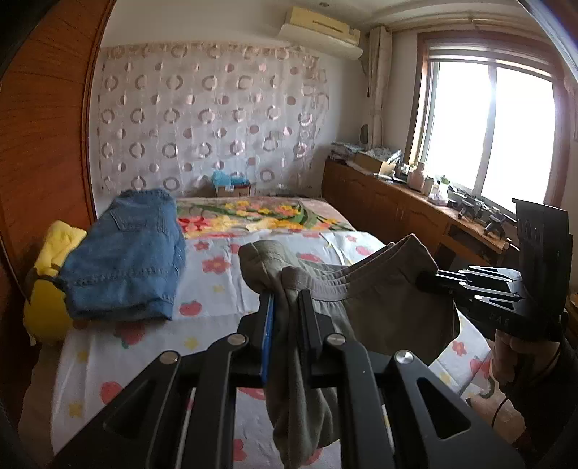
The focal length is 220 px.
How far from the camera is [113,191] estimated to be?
1576mm

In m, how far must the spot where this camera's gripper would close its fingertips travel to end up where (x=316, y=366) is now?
0.06

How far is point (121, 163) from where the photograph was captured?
149.9 centimetres

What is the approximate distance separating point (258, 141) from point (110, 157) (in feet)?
4.70

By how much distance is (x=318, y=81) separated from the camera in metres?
1.78

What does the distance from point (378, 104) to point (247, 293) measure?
88.02 inches

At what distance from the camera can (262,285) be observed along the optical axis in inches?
4.84

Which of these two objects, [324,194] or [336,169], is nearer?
[336,169]

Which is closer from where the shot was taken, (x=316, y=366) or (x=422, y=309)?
(x=316, y=366)

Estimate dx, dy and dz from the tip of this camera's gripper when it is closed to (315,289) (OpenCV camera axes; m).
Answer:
(0.021, 0.001, 0.030)

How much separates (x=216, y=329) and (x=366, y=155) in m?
1.93

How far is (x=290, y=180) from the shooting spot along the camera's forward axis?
219.8cm

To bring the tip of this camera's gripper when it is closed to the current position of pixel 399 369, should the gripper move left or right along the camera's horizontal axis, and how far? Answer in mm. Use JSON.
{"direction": "right", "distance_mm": 38}

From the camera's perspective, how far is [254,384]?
63 mm

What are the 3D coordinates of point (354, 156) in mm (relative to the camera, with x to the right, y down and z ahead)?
(631, -793, 1930)

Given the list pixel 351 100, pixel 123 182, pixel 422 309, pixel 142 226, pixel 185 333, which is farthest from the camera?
pixel 351 100

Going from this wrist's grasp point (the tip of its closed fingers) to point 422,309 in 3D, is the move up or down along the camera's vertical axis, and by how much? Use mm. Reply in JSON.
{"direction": "down", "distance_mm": 31}

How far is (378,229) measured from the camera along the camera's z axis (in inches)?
67.25

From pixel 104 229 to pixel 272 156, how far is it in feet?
6.40

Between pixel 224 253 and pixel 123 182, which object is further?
pixel 123 182

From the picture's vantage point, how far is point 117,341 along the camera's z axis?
0.20 metres

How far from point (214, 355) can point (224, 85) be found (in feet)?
6.86

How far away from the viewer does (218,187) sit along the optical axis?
1827mm

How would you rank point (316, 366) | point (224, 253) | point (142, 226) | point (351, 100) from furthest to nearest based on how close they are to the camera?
point (351, 100) > point (224, 253) > point (142, 226) > point (316, 366)

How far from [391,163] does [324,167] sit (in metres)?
0.76

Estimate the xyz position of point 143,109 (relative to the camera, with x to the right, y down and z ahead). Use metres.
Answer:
(-1.228, -1.114, 1.361)

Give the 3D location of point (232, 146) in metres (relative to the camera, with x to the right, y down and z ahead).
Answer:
(-0.511, -0.860, 1.877)
